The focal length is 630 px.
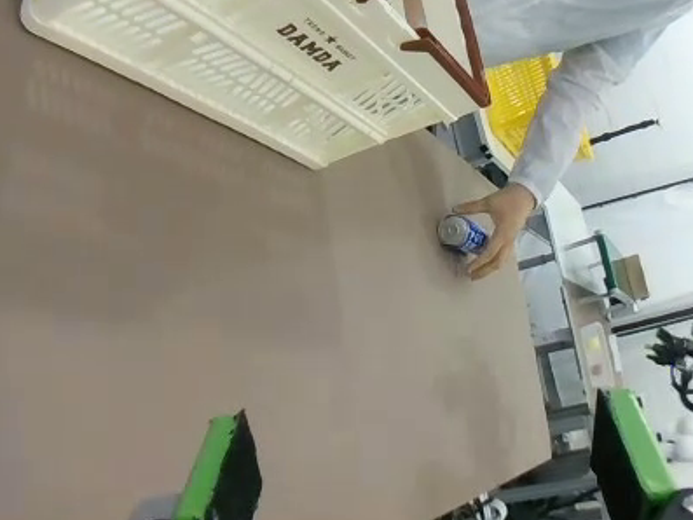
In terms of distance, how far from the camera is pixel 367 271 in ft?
2.40

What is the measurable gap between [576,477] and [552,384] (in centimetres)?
119.4

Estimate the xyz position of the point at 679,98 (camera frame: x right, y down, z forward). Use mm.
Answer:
(2029, -988, 3408)

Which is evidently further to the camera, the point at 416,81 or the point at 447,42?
the point at 447,42

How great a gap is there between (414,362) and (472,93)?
0.35 m

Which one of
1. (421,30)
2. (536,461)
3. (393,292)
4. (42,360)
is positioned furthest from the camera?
(536,461)

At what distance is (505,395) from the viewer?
1.04 meters

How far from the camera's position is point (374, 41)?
0.47m

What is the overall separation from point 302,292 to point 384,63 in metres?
0.23

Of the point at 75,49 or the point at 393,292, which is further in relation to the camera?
the point at 393,292

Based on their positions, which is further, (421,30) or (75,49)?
(421,30)

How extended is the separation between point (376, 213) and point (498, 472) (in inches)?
18.17

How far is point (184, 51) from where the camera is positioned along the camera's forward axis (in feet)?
1.45

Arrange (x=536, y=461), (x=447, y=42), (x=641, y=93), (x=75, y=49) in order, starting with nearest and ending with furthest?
(x=75, y=49), (x=447, y=42), (x=536, y=461), (x=641, y=93)

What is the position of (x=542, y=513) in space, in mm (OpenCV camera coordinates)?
(947, 1261, 2846)

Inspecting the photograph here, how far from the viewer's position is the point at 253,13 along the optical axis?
0.41 m

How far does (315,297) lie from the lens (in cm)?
62.4

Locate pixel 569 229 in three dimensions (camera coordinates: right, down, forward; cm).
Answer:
(113.0, -15.3, 306.6)

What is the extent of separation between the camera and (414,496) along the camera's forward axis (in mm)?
691

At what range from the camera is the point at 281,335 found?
56.3cm

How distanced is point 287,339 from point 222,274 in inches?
3.66

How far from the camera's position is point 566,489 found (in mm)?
2550

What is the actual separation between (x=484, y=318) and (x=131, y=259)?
0.73m
